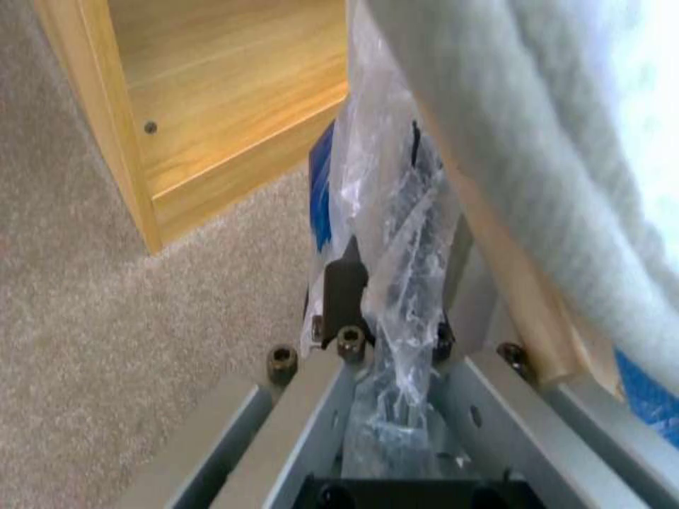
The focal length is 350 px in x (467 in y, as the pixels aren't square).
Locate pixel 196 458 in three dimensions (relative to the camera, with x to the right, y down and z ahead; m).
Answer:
(-0.027, 0.029, 0.066)

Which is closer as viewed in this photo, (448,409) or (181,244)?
(448,409)

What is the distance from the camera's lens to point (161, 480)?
0.062m

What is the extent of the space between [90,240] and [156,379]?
0.165 m

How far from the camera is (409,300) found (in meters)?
0.099

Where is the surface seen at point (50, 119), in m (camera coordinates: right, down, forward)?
(-0.406, -0.146, 0.482)

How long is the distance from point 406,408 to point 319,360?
0.027 metres

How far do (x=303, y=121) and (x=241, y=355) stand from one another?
254 mm

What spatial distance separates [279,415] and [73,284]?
455mm

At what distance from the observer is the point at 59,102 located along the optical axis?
49.4 centimetres

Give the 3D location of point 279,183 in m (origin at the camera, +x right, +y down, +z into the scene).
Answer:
(-0.092, -0.087, 0.546)

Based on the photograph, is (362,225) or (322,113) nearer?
(362,225)

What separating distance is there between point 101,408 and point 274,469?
409 mm

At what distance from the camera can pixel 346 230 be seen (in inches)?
4.92

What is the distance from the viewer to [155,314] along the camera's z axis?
42.4 cm

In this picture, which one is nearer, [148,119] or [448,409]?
[448,409]

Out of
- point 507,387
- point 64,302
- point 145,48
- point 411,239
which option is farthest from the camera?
point 145,48

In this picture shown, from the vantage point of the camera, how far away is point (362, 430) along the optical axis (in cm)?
9.4

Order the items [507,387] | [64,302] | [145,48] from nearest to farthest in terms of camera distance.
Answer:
[507,387] → [64,302] → [145,48]

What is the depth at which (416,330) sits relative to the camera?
9.7 centimetres

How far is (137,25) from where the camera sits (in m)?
0.468

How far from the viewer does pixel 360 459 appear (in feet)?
0.303

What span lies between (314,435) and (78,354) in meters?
0.430
